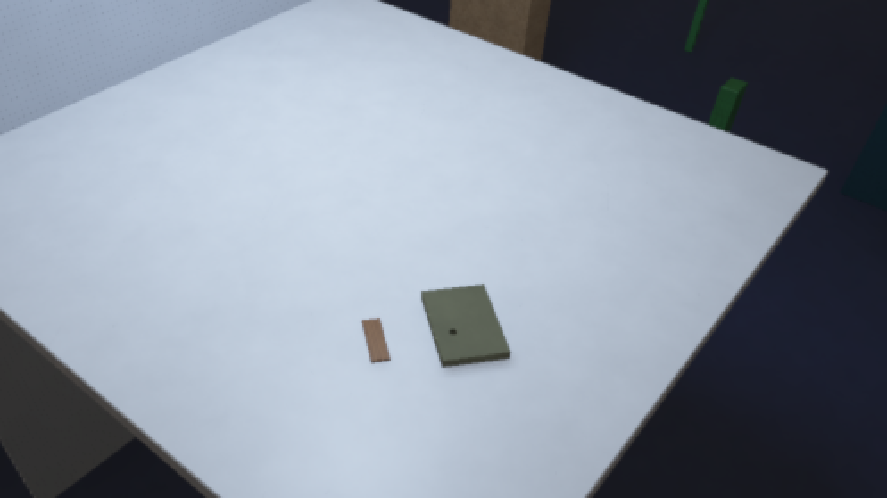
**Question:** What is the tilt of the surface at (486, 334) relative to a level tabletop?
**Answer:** 0°

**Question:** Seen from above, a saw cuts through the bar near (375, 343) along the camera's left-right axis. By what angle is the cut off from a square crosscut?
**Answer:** 17°

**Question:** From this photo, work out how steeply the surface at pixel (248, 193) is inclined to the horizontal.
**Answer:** 0°

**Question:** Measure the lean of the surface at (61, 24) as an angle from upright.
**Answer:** 0°

